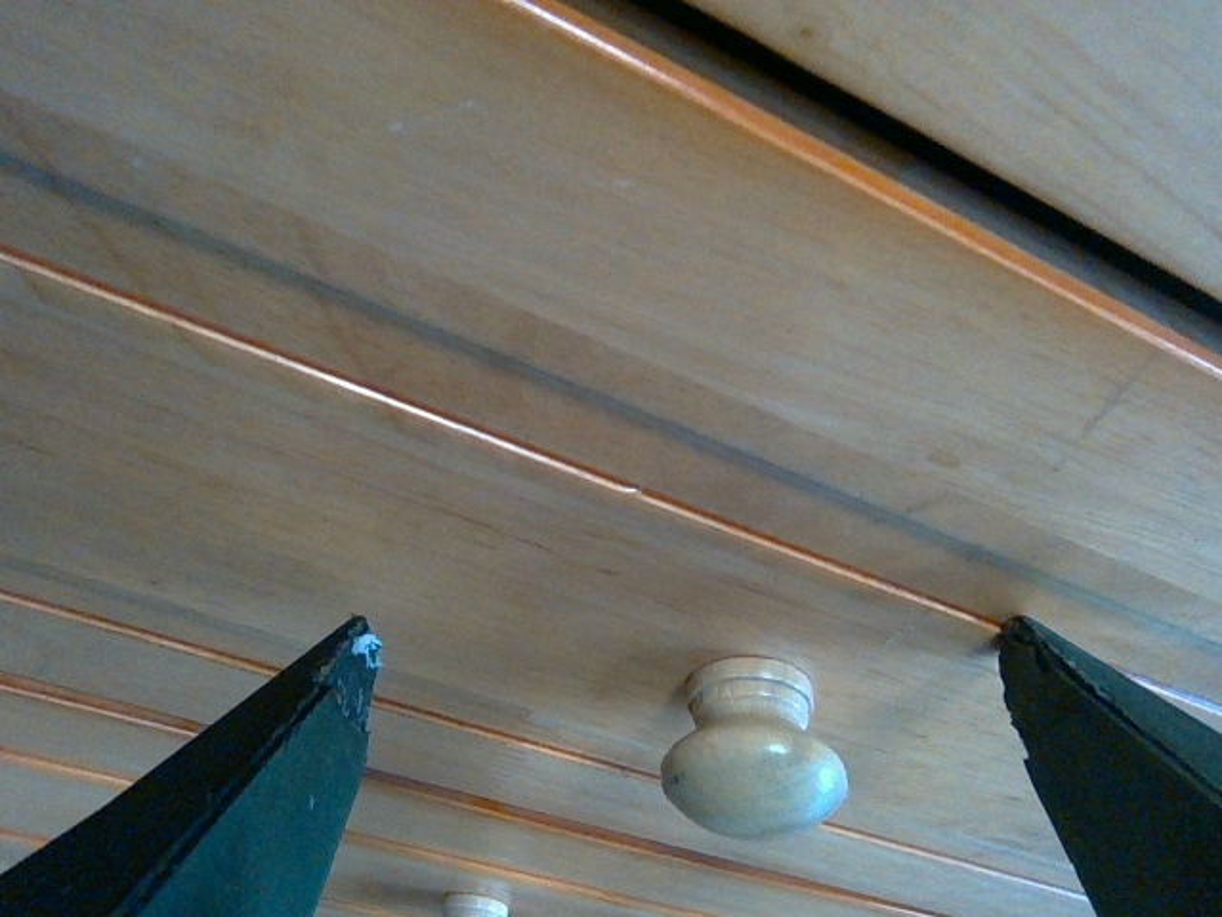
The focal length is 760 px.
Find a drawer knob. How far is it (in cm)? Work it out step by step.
Location: (755, 770)
Edges: (707, 663), (776, 833)
Span in pixels = √((776 − 707)² + (833 − 663)²) = 183 px
Real span ≈ 2.4 cm
Depth = focal length × real span ÷ span in pixels = 760 × 2.4 ÷ 183 = 10.0 cm
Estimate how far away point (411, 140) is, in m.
0.061
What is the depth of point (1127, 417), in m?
0.073
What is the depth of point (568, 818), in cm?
16.3
